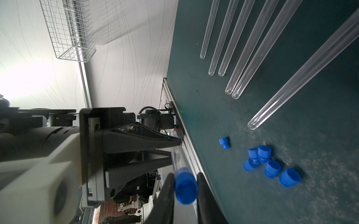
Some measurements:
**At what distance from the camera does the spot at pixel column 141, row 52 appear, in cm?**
61.9

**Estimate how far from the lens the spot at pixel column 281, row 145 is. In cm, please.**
16.7

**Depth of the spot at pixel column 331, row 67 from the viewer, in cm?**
12.7

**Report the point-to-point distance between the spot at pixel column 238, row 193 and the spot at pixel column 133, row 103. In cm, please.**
68.3

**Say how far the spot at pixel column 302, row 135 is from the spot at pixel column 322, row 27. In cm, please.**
11.1

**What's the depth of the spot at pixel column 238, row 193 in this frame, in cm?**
23.1

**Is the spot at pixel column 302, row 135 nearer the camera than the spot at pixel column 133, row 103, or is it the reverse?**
spot at pixel column 302, row 135

